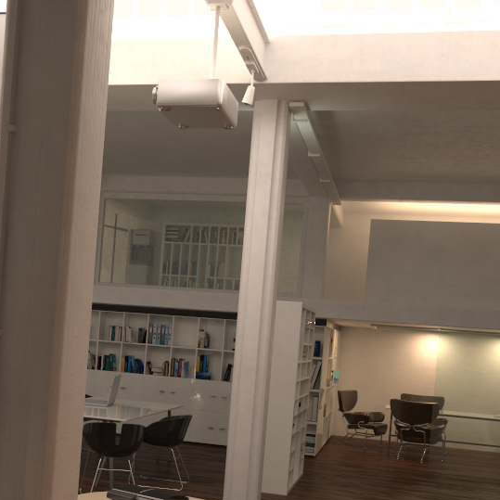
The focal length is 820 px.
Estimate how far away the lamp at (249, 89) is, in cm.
873.4
